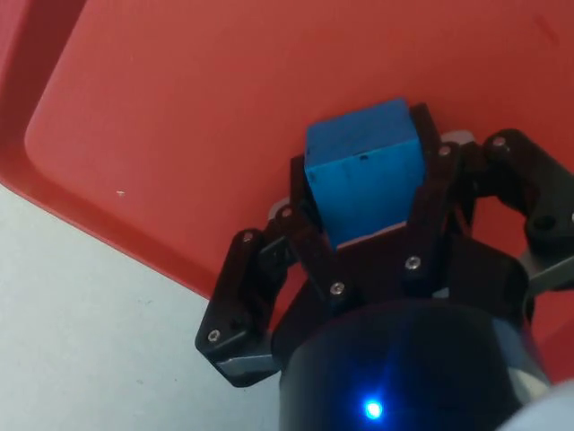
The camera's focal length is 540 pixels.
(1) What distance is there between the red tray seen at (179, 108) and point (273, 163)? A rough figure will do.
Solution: roughly 55 millimeters
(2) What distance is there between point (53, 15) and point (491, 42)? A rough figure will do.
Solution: roughly 197 millimeters
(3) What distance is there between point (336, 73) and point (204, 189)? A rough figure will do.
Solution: roughly 96 millimeters
